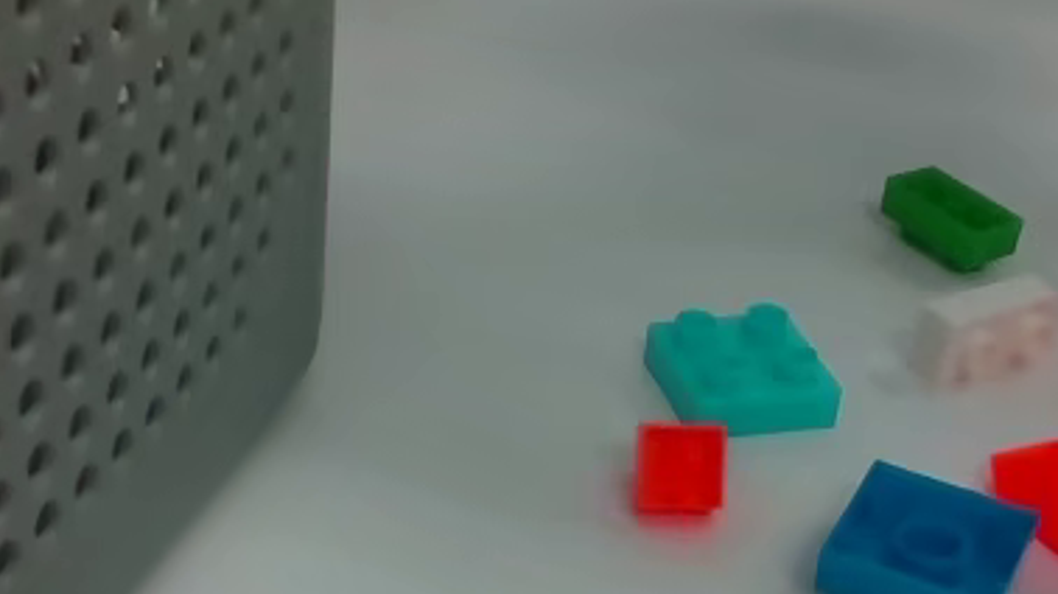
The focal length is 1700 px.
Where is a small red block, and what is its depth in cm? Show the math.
Location: (675, 452)
Endpoints: (681, 424), (681, 514)
Size in pixels = 514 − 424 = 90 px
True size ≈ 1.7 cm
Distance = focal length × true size / size in pixels = 1700 × 1.7 / 90 = 32.1 cm
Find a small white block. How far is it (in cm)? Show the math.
Location: (986, 332)
Endpoints: (975, 287), (997, 376)
Size in pixels = √((997 − 975)² + (376 − 287)²) = 92 px
True size ≈ 2.0 cm
Distance = focal length × true size / size in pixels = 1700 × 2.0 / 92 = 37.0 cm
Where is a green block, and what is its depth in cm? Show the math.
Location: (944, 214)
Endpoints: (888, 186), (1006, 255)
Size in pixels = √((1006 − 888)² + (255 − 186)²) = 137 px
True size ≈ 3.3 cm
Distance = focal length × true size / size in pixels = 1700 × 3.3 / 137 = 40.9 cm
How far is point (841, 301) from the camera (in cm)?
39.0
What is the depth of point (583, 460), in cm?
33.2
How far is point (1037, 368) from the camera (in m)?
0.37
